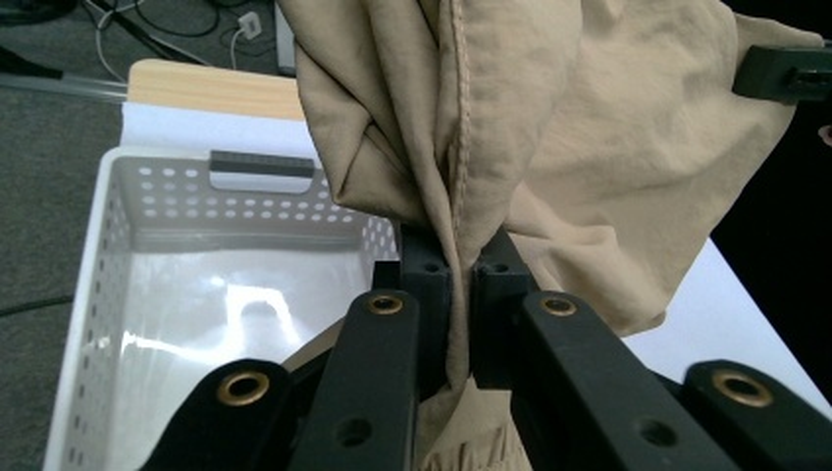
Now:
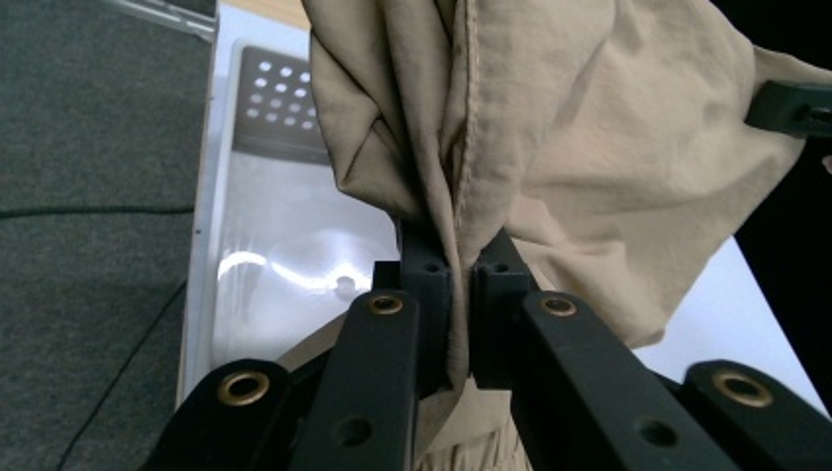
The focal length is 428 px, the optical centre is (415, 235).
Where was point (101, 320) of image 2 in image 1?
hidden
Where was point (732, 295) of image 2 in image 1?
[711, 301]
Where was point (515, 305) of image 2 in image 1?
on the gripper
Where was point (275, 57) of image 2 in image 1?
[155, 162]
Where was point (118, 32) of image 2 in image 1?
[87, 120]
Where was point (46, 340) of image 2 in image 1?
[29, 440]
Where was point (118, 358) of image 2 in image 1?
hidden
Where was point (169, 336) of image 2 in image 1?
hidden
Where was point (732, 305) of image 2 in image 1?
[712, 312]
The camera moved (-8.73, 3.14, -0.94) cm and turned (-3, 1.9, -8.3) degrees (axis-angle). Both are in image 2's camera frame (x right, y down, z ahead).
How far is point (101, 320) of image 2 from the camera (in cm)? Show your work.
In image 1: hidden, so can't triangulate
Depth ≈ 76.4 cm
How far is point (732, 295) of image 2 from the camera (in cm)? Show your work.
In image 1: (711, 301)
Lens distortion: small
Without the rotation = (711, 301) rotated by (3, -1.9, 8.3) degrees = (677, 317)
Shift in x = 677 − 732 = -55 px
Pixels from centre = 677 − 415 = 262 px
Depth = (focal length × move right − pixels from centre × move ahead) ÷ shift = (428 × (-8.73) − 262 × (-0.94)) ÷ (-55) = (-3736.44 − (-246.28)) ÷ (-55) = -3490.16 ÷ (-55) = 63.5 cm
